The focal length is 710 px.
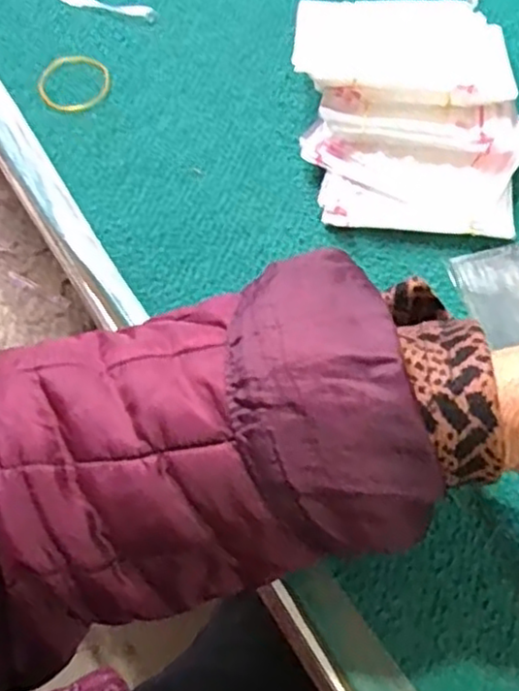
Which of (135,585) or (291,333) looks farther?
(135,585)

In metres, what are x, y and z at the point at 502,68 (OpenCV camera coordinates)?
(0.131, -0.149, 0.374)

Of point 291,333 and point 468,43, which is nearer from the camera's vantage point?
point 291,333

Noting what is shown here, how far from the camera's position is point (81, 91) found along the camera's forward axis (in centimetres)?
41.0

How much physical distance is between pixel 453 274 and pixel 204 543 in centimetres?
17.7

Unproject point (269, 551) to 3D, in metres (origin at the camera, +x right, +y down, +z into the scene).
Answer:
(0.004, 0.072, 0.253)

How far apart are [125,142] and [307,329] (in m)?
0.21

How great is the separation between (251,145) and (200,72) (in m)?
0.07

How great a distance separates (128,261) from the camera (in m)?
0.36

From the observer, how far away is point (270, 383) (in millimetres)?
233

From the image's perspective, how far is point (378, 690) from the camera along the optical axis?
0.875 feet

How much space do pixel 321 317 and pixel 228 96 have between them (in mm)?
218

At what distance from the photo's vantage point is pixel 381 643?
0.27 meters

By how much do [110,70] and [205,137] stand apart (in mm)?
79

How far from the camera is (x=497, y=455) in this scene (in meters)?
0.22

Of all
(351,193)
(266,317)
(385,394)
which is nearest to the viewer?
(385,394)

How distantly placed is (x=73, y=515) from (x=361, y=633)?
0.382 ft

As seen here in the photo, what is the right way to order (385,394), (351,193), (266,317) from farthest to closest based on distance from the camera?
(351,193) > (266,317) > (385,394)

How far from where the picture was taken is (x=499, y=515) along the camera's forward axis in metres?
0.29

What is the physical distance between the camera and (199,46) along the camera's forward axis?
42.8cm

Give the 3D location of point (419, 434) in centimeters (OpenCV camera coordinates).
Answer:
(4.9, 2.7, 22.0)

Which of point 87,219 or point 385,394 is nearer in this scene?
point 385,394

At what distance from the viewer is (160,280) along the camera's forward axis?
0.35m
